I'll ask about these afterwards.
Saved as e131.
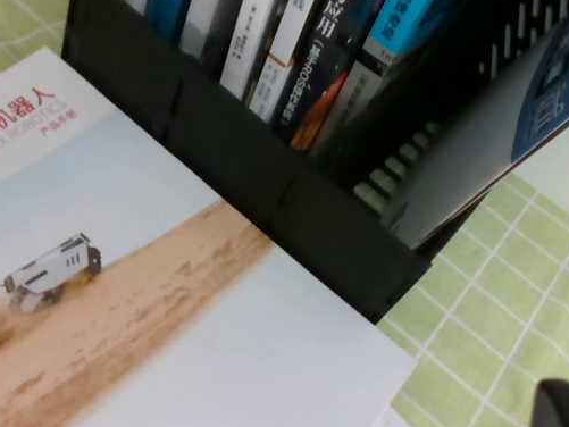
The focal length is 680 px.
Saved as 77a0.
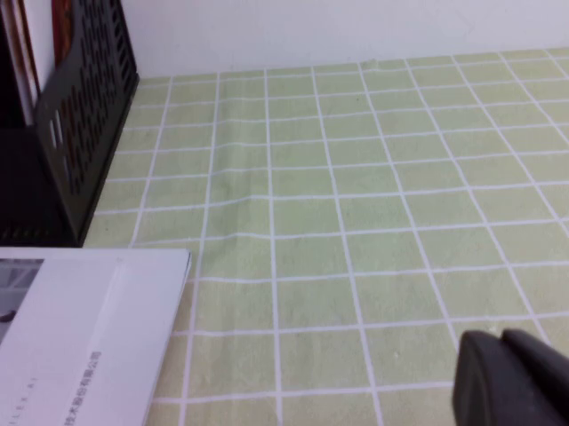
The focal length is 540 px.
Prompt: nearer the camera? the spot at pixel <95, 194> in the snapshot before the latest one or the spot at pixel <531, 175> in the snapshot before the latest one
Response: the spot at pixel <95, 194> in the snapshot before the latest one

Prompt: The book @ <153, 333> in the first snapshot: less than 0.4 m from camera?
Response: yes

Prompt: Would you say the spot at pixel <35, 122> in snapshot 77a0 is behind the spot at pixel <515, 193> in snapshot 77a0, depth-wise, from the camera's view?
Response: no

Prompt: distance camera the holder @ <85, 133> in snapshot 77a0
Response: 0.373 m

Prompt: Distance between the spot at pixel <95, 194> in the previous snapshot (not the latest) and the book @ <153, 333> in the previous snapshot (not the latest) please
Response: 0.085 m

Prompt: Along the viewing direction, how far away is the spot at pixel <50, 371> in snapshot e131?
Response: 0.303 m

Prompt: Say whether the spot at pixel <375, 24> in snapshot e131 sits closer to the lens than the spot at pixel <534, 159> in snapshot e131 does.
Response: yes

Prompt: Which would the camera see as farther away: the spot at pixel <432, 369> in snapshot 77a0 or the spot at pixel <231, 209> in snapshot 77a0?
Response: the spot at pixel <231, 209> in snapshot 77a0

